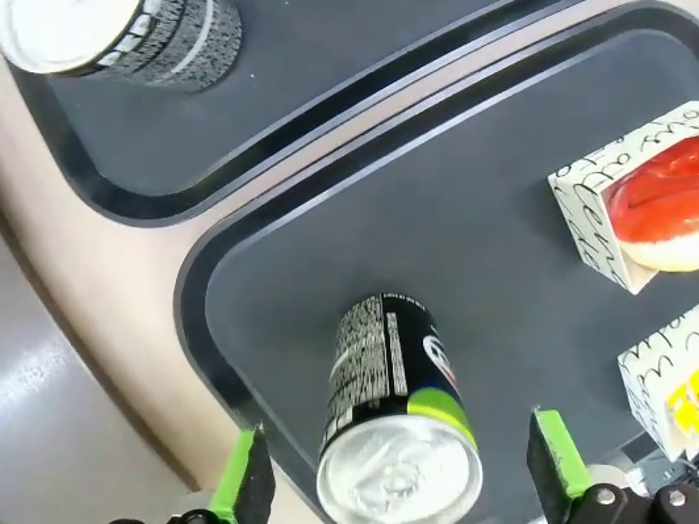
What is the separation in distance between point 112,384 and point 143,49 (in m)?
0.212

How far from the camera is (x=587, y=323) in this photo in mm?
244

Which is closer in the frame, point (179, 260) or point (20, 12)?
point (20, 12)

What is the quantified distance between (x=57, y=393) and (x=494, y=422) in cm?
27.7

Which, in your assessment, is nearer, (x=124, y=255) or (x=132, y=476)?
(x=124, y=255)

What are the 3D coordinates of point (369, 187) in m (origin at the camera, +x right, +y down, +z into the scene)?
(0.010, -0.036, 0.227)

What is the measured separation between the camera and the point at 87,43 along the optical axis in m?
0.103

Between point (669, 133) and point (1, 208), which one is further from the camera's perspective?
point (1, 208)

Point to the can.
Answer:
(396,415)

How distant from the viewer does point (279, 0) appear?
201mm

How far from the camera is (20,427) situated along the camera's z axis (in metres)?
0.271

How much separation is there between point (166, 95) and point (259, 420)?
0.184 m

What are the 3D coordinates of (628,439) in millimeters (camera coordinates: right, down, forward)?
(188, 118, 267)

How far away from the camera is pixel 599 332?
24.6 cm

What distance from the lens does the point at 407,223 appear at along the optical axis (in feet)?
0.759

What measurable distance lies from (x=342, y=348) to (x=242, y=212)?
85 mm

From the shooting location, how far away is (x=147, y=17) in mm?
108

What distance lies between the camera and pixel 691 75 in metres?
0.201
